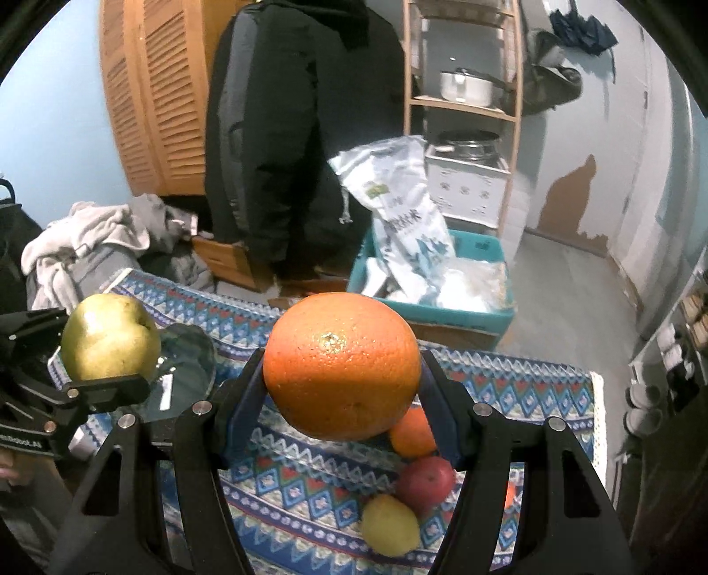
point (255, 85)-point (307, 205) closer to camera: point (255, 85)
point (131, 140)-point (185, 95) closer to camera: point (185, 95)
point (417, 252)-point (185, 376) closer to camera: point (185, 376)
